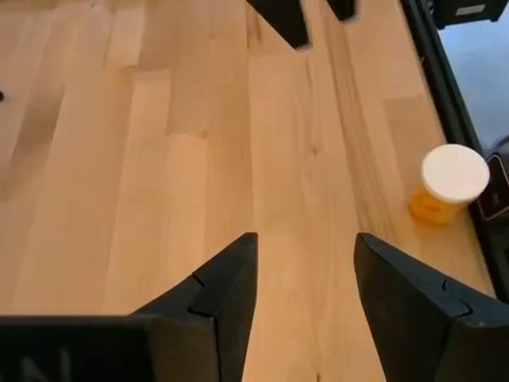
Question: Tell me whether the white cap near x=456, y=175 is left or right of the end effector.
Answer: right

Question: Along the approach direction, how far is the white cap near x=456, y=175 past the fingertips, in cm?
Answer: 13.9

